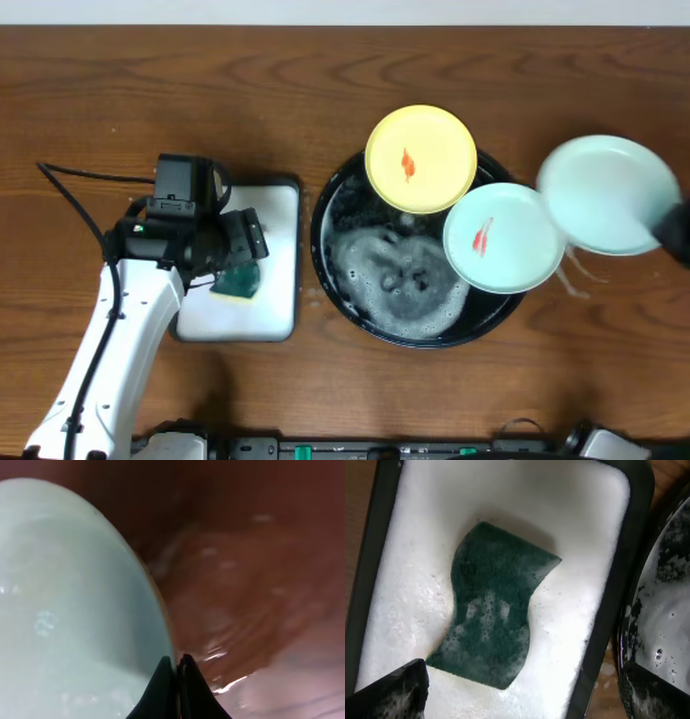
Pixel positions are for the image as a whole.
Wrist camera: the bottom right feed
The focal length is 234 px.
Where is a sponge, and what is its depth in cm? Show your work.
Pixel: (497, 605)
Edges: (464, 677), (515, 536)
Apparent size = sqrt((515 - 464)^2 + (677 - 536)^2) = 150 px
True size ≈ 11.2 cm
Distance from the camera = focal length * true size / apparent size = 234 * 11.2 / 150 = 17.5 cm
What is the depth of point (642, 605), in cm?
22.6
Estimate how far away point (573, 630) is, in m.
0.204
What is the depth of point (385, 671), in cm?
18.4
